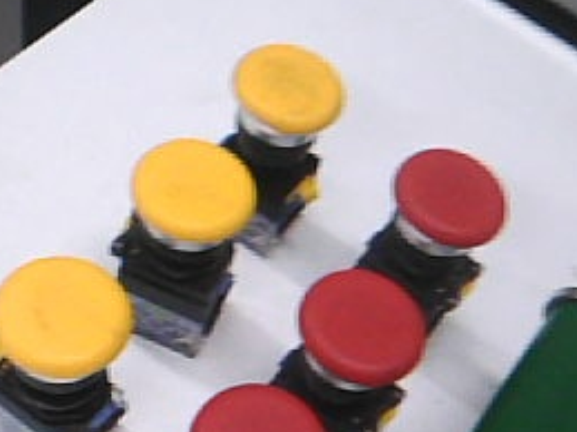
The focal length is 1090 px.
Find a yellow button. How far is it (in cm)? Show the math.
Location: (286, 87)
Opposite edges: (239, 63), (339, 113)
Size in pixels = sqrt((339 - 239)^2 + (113 - 63)^2) = 112 px
Actual size ≈ 3.7 cm
Distance from the camera = focal length * actual size / size in pixels = 1090 * 3.7 / 112 = 36.0 cm
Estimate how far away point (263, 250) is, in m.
0.41
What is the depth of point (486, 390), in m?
0.40
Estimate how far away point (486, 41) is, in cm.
50.0
